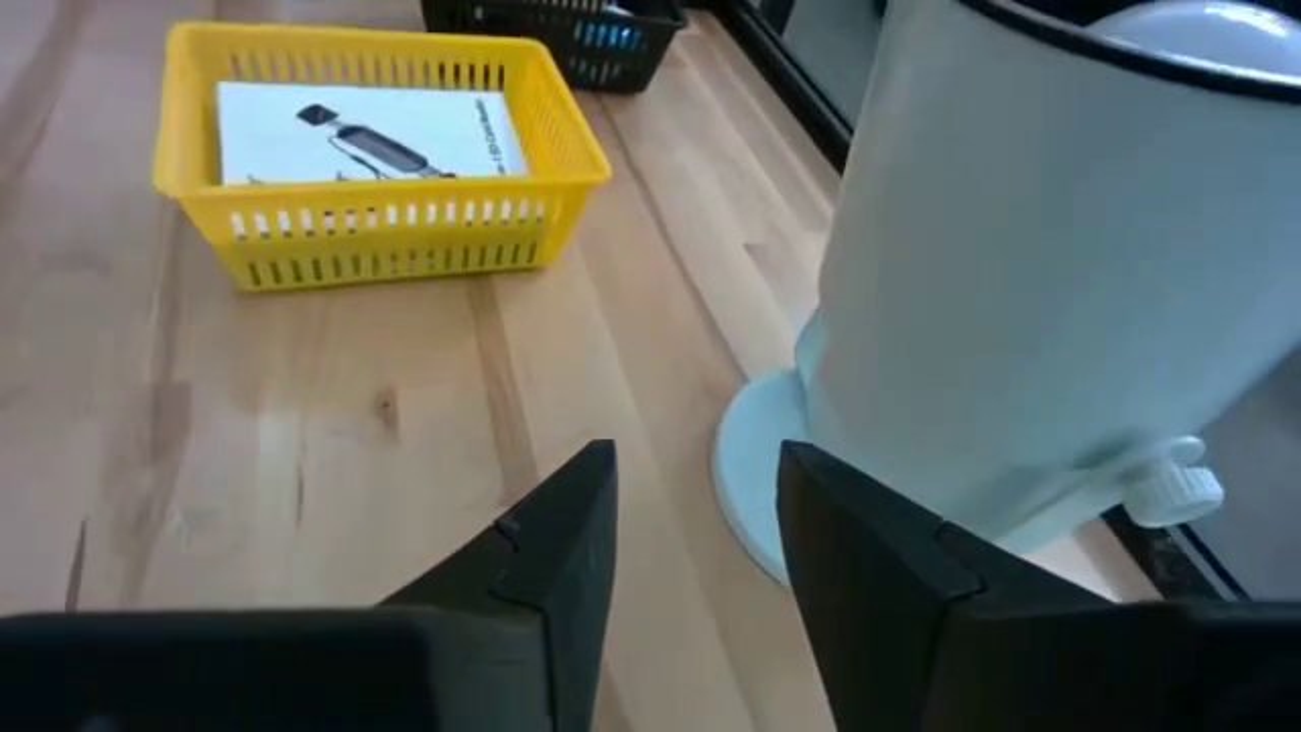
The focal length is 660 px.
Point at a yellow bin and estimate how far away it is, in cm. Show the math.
Pixel: (318, 234)
Edge pixels: (155, 153), (608, 172)
Size in the image = √((608 − 155)² + (172 − 153)²) = 453 px
True size ≈ 15.3 cm
Distance from the camera = focal length × true size / size in the image = 660 × 15.3 / 453 = 22.3 cm
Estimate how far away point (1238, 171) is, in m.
0.092
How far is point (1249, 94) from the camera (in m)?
0.086
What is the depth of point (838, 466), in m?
0.094
